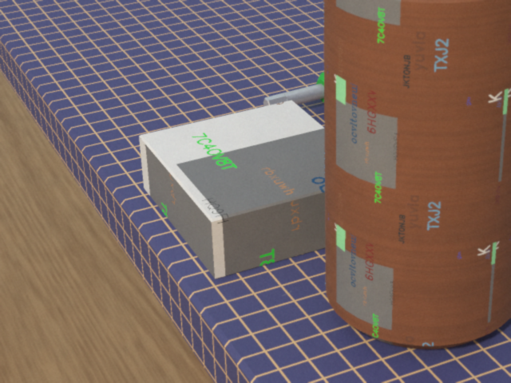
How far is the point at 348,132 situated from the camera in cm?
38.4

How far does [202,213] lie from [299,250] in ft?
0.145

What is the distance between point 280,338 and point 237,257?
0.047 metres

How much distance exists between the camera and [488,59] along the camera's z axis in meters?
0.358

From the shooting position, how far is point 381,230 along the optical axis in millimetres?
392

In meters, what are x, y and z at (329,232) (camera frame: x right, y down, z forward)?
(0.026, 0.015, 0.418)

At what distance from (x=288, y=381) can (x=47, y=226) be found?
4.999 ft

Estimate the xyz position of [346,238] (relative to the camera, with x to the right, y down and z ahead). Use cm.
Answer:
(3.2, 1.6, 40.5)

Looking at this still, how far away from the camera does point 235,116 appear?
52.4 cm

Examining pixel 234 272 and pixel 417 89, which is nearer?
pixel 417 89

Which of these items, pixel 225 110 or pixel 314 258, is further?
pixel 225 110

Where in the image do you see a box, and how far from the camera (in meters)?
[241,185], 0.469 meters

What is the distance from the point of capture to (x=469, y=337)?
41.0cm

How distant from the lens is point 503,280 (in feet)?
1.336

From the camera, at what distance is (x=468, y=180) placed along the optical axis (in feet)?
1.239

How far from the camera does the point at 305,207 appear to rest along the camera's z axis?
1.520 feet

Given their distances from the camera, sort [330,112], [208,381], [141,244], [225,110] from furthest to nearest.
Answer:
[208,381] > [225,110] > [141,244] > [330,112]
